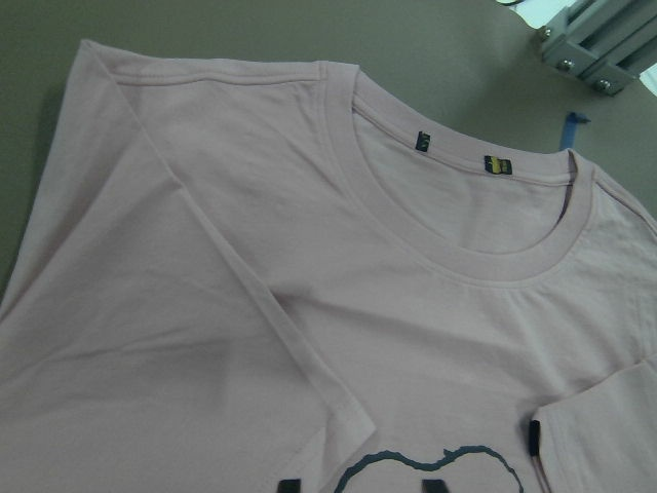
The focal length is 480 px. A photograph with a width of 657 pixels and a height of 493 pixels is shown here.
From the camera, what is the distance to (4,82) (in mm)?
219

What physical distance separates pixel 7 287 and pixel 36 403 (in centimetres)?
4.9

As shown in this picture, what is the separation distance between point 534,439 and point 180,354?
18.6cm

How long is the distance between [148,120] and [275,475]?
17.6 centimetres

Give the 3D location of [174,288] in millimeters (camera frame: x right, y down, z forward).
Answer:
(-70, 18, 217)

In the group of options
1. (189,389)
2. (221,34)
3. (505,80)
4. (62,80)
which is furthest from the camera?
(505,80)

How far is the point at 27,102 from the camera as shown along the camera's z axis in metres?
0.219

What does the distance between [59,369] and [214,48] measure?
177 mm

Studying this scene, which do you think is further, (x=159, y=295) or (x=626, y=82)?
(x=626, y=82)

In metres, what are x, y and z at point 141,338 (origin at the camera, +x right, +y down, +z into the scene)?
(-0.081, 0.038, 0.206)

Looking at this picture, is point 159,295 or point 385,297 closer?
point 159,295

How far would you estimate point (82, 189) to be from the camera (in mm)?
216

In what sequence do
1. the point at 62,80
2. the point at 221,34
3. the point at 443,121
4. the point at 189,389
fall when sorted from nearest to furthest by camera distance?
1. the point at 189,389
2. the point at 62,80
3. the point at 221,34
4. the point at 443,121

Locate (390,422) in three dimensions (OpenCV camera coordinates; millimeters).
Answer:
(30, 83, 230)

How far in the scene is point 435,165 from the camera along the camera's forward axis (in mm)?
283

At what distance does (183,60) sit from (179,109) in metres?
0.030

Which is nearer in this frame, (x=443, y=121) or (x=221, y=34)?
(x=221, y=34)

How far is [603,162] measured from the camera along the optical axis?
1.082 feet

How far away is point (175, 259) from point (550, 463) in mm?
218

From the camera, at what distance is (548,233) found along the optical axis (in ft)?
0.972

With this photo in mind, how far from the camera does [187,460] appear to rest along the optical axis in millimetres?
198

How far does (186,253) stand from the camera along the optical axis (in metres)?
0.223

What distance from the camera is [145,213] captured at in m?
0.222
